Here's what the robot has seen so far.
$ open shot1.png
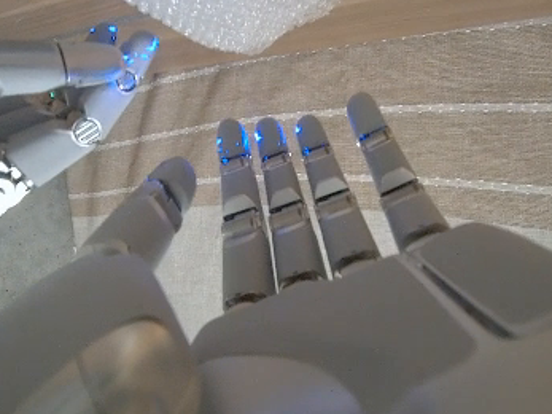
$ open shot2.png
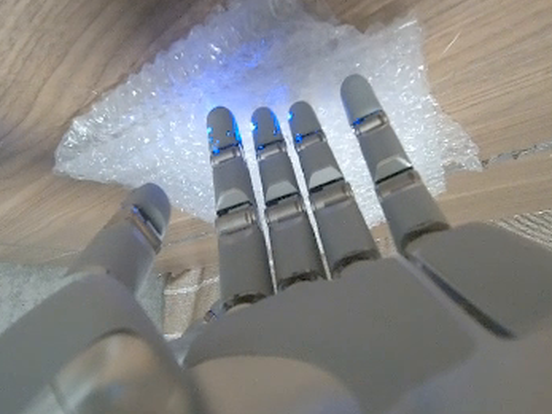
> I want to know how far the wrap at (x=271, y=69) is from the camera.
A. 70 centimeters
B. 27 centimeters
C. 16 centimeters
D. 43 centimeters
C
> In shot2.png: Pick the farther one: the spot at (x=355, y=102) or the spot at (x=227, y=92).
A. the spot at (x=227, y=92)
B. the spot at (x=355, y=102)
A
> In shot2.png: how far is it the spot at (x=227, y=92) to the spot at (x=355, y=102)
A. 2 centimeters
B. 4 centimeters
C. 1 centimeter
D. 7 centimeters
D
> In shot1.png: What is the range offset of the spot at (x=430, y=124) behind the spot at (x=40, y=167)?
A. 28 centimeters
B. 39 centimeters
B
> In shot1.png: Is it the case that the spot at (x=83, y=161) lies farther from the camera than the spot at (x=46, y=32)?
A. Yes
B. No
A
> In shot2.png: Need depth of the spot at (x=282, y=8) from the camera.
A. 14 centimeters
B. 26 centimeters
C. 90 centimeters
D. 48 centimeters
A
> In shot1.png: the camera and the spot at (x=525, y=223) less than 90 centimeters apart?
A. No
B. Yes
B
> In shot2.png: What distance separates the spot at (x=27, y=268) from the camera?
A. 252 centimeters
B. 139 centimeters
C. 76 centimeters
C
